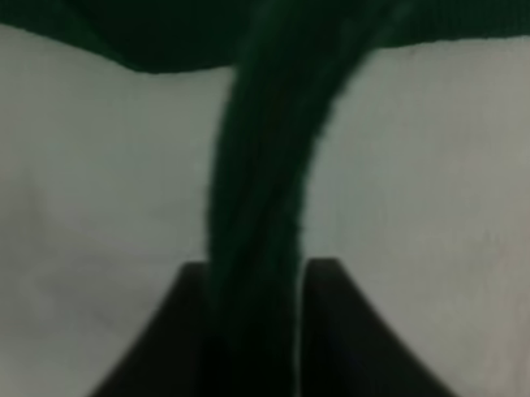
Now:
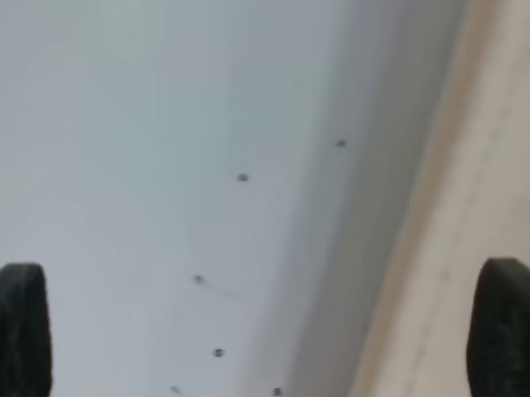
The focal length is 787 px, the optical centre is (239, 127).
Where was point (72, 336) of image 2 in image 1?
out of view
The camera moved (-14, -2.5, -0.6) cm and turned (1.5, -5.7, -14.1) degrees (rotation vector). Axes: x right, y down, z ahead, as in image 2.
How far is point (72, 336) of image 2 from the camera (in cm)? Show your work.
Same point in image 1: out of view, so can't triangulate
Depth by eye ~ 26.3 cm
